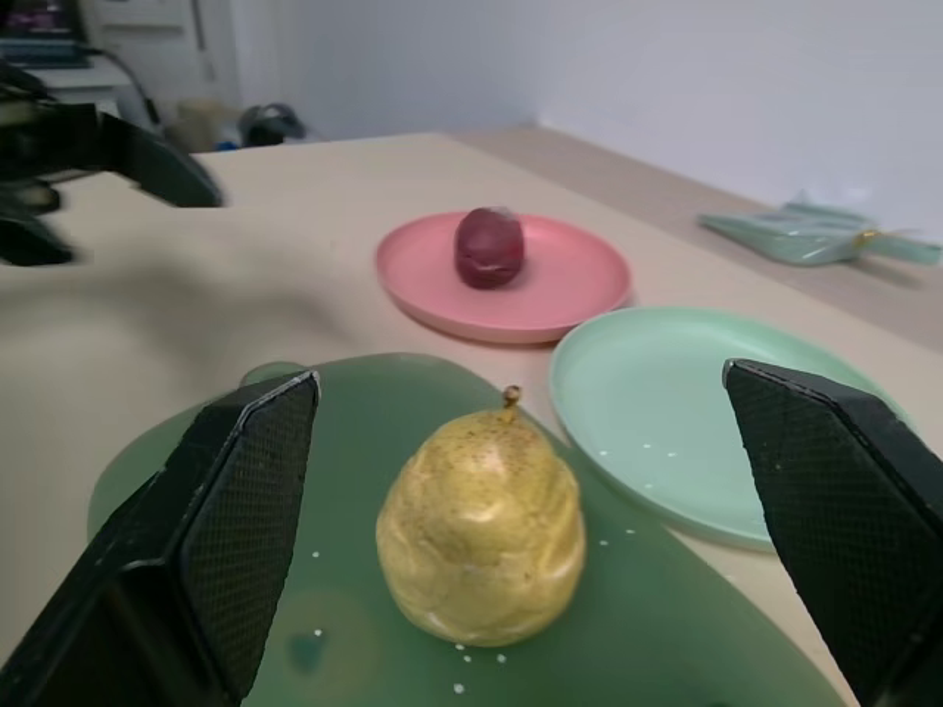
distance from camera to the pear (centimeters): 18
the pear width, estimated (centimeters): 7
